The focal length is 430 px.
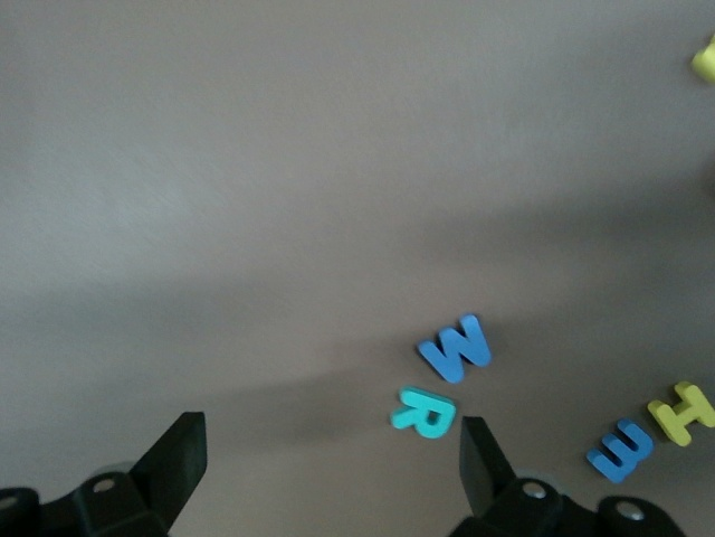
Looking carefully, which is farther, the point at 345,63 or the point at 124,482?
the point at 345,63

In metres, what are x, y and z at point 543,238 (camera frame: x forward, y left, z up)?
(0.258, -0.109, 0.021)

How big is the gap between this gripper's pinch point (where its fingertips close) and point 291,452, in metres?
0.127

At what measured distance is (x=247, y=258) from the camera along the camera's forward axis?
0.845 ft

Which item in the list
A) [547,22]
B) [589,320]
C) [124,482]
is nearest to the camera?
[124,482]

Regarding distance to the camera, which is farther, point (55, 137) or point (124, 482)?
point (55, 137)

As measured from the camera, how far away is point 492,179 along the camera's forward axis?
0.830 ft

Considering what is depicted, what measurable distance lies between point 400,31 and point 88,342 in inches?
10.27

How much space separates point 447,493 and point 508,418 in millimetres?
64

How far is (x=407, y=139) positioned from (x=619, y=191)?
130 mm

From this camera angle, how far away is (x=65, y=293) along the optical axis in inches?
10.21

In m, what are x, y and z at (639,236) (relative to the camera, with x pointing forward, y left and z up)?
(0.259, -0.168, 0.022)

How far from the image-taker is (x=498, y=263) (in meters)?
0.260

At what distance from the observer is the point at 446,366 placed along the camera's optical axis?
0.860 ft

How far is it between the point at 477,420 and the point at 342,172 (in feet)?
0.524

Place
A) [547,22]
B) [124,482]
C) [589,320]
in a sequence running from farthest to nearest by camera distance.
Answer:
[589,320] → [547,22] → [124,482]

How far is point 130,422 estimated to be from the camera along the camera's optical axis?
271mm

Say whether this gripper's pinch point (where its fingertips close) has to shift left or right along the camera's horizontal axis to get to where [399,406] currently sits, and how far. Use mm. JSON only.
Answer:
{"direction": "right", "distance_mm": 34}

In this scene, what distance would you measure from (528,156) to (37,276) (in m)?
0.301

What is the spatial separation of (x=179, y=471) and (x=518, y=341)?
0.206 meters

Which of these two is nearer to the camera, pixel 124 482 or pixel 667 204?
pixel 124 482

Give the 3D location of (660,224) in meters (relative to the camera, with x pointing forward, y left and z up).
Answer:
(0.258, -0.180, 0.029)

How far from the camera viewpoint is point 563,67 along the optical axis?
0.245 meters

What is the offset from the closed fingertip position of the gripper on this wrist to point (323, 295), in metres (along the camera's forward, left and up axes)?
(0.097, 0.012, 0.049)

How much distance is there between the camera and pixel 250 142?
249 mm

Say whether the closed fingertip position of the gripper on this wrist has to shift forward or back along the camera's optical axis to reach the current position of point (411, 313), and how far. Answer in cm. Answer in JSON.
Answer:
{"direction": "forward", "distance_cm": 9.9}

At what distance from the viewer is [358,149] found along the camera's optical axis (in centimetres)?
25.0
